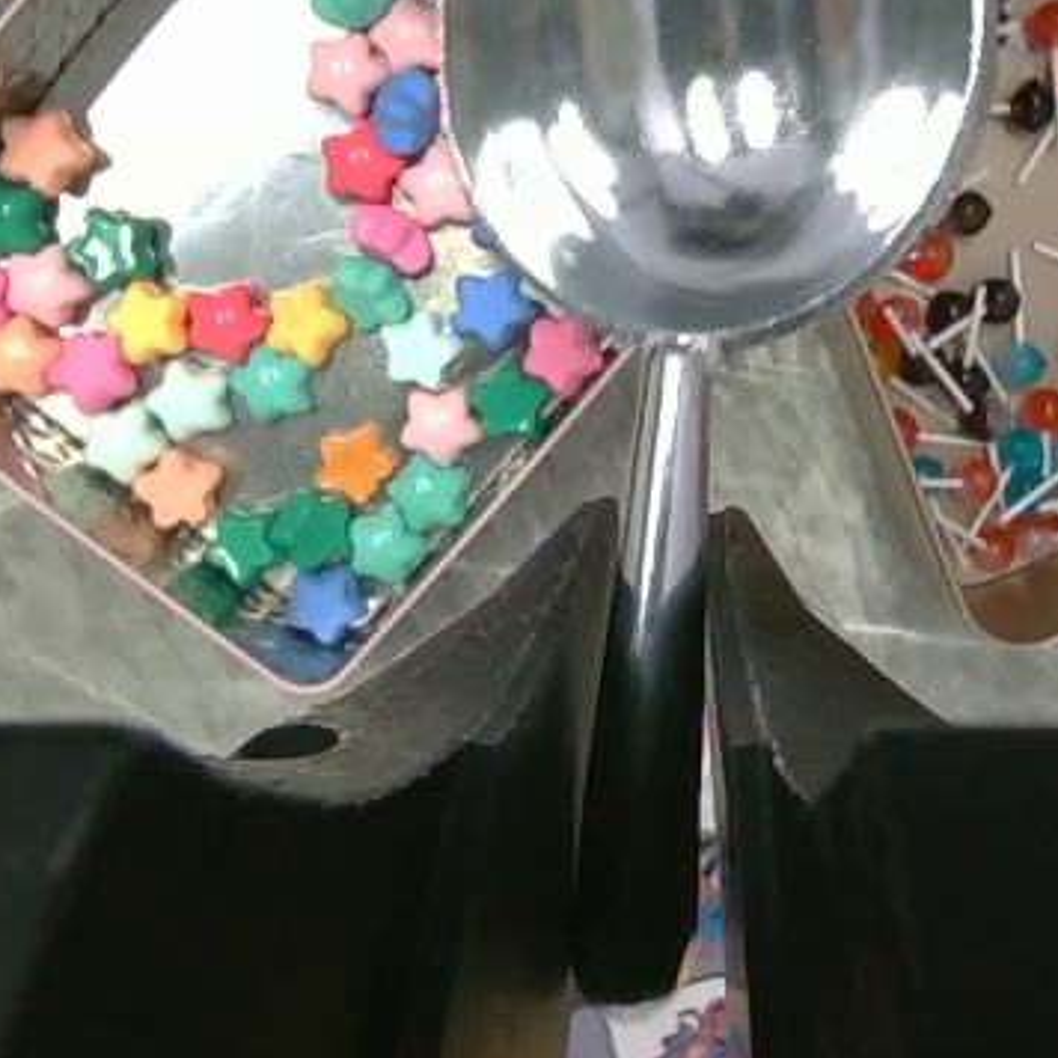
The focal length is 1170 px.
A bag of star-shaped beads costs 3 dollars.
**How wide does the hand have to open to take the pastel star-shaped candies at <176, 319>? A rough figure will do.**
about 0.02m

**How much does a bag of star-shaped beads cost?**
3 dollars

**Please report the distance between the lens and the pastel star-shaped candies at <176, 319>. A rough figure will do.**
about 0.33m

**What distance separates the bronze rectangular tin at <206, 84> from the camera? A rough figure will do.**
about 0.33m

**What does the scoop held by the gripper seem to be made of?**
Shiny metal

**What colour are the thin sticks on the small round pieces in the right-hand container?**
White

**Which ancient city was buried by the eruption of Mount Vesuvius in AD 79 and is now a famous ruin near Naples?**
The city was Pompeii.

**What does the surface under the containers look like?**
Grey and marbled

